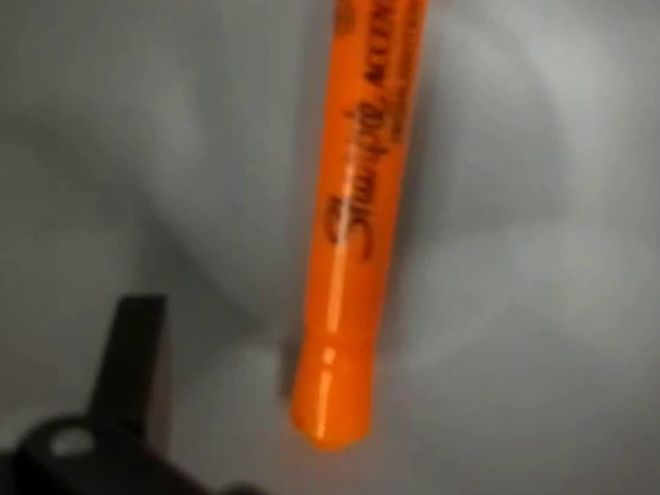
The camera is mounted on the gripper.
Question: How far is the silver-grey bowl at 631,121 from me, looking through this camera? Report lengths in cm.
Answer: 22.6 cm

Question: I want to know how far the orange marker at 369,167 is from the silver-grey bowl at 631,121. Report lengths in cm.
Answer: 5.6 cm

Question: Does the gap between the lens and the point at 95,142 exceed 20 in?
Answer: No

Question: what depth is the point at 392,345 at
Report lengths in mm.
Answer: 247 mm

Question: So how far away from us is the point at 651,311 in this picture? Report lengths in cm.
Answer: 22.9 cm

